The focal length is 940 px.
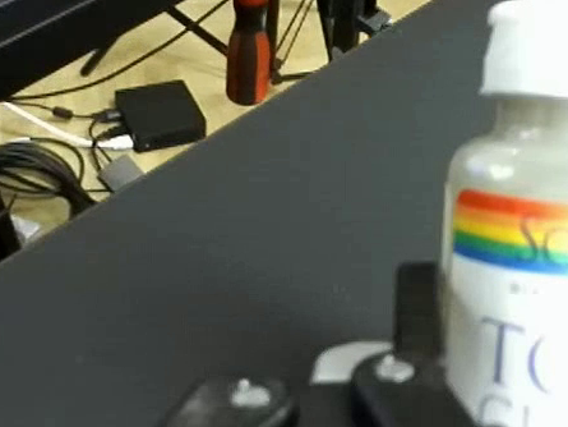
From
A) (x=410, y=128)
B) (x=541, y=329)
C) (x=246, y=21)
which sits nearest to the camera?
(x=541, y=329)

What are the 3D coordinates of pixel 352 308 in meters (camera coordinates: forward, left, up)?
(0.271, -0.020, -0.028)

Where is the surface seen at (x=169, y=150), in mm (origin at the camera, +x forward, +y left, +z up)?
(1392, 162, 92)

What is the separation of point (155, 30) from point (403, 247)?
139.5 centimetres

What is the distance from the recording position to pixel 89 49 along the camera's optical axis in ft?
1.32

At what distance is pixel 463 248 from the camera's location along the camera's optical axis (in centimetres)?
15.0

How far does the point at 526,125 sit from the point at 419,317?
0.116ft

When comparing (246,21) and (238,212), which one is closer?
(238,212)

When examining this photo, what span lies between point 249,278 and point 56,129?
1176 mm

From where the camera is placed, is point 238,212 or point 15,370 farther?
point 238,212

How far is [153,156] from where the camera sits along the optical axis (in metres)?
1.38

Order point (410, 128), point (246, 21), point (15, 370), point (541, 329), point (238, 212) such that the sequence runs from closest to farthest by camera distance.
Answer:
point (541, 329) → point (15, 370) → point (238, 212) → point (410, 128) → point (246, 21)

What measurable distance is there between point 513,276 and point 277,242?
0.497 feet

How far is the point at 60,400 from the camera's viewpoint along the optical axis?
243mm

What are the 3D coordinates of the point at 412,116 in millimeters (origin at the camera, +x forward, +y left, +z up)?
(340, -47, 35)

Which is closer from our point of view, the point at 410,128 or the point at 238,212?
the point at 238,212

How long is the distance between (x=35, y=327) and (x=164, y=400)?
0.04m

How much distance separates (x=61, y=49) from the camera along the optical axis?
0.39 metres

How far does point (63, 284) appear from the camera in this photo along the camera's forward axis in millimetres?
270

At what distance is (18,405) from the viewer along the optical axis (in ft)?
0.79

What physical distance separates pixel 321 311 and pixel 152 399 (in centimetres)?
5.4

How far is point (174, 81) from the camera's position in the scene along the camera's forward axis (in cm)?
148.8

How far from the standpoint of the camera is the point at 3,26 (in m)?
0.36
